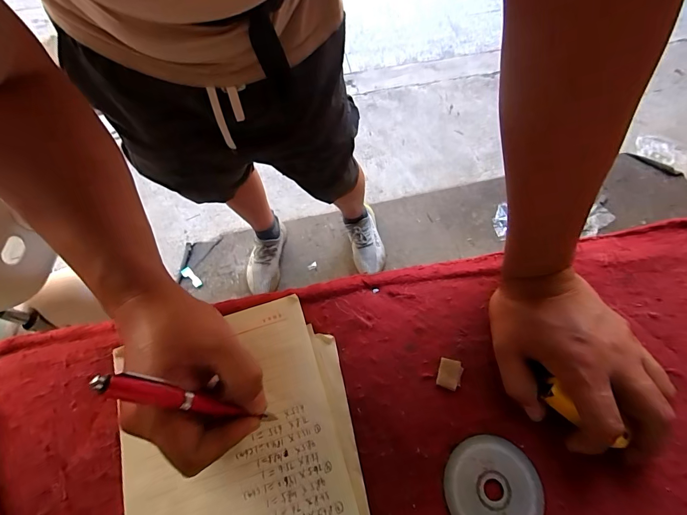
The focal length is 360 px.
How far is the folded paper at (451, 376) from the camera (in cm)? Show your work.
Edge pixels: (453, 359), (446, 389)
Physical span: about 2.8 cm
Span in the image = sqrt((453 - 446)^2 + (389 - 359)^2) = 31 px
Distance = focal length * physical span / span in the image = 360 * 2.8 / 31 = 32.5 cm
